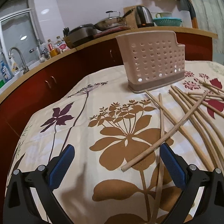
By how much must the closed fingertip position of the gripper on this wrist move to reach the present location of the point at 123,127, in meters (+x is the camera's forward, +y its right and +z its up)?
(0.057, 0.016, 0.013)

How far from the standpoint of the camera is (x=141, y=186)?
101 millimetres

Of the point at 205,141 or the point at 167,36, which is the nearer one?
the point at 205,141

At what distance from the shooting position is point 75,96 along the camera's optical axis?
34.2 cm

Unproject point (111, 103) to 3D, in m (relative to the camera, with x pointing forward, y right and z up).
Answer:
(0.254, 0.000, 0.021)

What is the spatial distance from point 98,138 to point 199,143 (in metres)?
0.17

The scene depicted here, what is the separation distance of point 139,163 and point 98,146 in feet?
0.24

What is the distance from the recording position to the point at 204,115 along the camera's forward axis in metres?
0.14

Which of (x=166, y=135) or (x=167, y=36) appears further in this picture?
(x=167, y=36)

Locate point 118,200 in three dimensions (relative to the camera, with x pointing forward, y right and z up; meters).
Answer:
(0.094, 0.006, -0.107)

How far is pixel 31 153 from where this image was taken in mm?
198

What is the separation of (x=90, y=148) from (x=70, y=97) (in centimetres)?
24.6

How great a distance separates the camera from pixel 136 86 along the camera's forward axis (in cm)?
25.0

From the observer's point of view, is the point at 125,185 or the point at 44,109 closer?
the point at 125,185

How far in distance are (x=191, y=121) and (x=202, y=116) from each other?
0.100 ft

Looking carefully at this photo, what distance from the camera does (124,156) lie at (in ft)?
0.47

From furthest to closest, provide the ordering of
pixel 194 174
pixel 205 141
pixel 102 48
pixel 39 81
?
pixel 102 48 > pixel 39 81 > pixel 205 141 > pixel 194 174

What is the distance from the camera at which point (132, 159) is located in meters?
0.13

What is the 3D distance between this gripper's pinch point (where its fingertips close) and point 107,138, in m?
0.05

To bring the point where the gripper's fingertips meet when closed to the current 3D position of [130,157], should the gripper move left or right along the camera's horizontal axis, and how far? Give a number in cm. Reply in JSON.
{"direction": "right", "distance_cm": 2.1}

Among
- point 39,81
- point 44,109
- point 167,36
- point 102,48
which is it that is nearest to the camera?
point 167,36

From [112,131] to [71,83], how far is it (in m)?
0.76

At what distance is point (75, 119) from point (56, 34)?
51.91 inches

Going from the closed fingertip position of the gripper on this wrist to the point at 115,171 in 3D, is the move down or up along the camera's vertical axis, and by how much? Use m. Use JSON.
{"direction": "down", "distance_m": 0.041}

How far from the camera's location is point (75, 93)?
363 millimetres

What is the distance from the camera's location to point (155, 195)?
8.7cm

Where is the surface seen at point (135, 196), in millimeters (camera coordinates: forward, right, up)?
(94, 27, -100)
